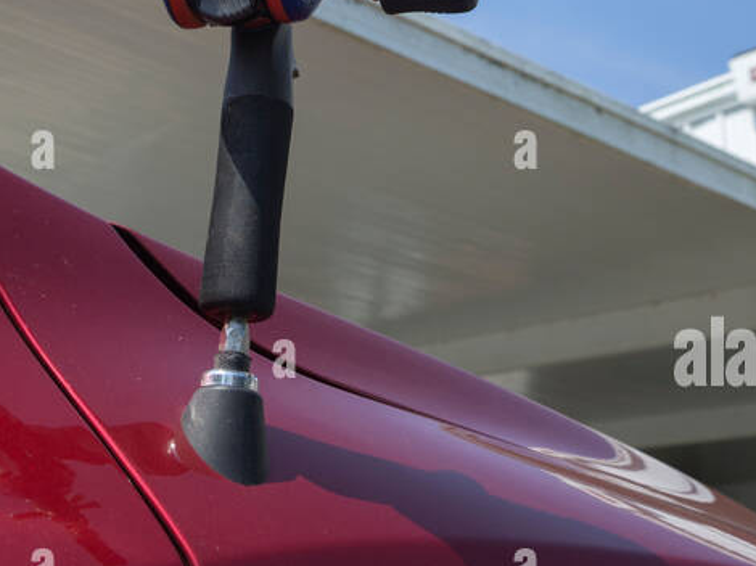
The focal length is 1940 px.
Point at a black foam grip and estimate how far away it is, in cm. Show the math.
Pixel: (250, 177)
Endpoints: (235, 317), (264, 28)
Size in pixels = sqrt((264 - 235)**2 + (317 - 28)**2) = 290 px
True size ~ 10.4 cm
Distance = focal length * true size / size in pixels = 1940 * 10.4 / 290 = 69.6 cm
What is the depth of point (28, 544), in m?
0.55
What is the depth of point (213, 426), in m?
0.63
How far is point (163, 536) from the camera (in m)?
0.58
